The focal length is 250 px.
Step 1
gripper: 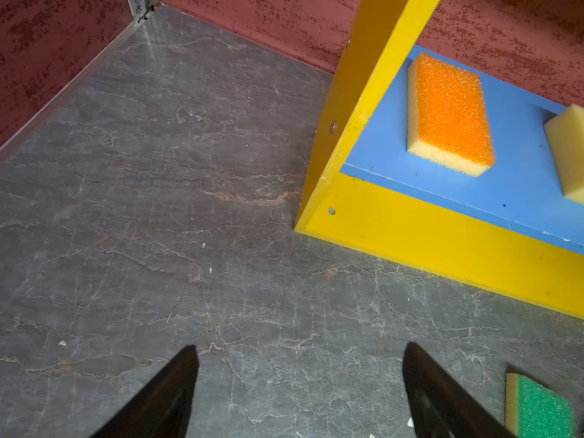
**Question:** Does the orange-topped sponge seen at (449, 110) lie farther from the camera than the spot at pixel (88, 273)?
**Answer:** no

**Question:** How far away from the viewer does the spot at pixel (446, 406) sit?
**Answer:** about 6.6 centimetres

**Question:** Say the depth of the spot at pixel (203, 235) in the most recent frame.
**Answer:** about 29.7 centimetres

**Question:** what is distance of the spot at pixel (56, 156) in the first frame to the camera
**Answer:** about 30.1 centimetres

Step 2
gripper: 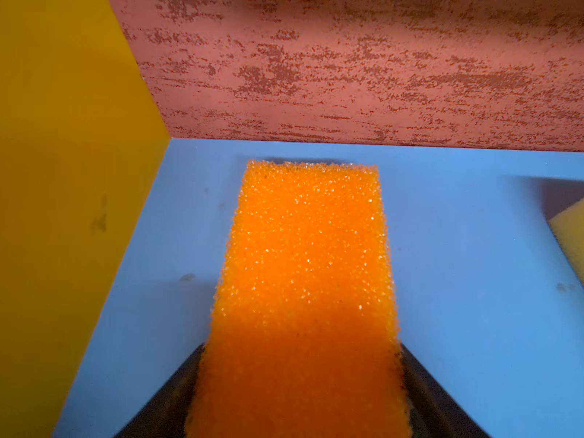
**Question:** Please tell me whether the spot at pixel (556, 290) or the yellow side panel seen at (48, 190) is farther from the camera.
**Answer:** the spot at pixel (556, 290)

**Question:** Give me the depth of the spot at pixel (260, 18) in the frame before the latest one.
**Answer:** about 45.2 centimetres

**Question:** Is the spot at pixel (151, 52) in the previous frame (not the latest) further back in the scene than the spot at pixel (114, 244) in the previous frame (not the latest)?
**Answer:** yes

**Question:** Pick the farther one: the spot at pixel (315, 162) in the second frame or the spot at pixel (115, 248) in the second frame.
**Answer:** the spot at pixel (315, 162) in the second frame

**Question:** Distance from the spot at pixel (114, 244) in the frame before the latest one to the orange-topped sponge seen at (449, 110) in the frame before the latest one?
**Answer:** about 35.8 centimetres

